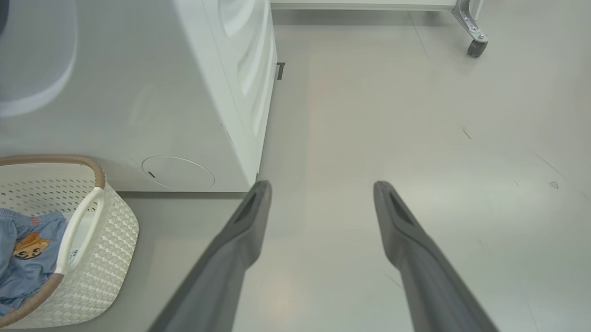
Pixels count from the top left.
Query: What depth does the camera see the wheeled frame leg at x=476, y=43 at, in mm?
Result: 737 mm
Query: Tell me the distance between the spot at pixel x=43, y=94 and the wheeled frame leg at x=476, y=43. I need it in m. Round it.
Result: 0.97 m
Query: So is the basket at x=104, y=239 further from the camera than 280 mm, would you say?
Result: yes
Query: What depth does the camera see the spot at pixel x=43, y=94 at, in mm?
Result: 322 mm
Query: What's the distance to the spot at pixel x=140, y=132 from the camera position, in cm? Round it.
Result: 36 cm
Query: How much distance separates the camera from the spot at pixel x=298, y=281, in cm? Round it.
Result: 40 cm
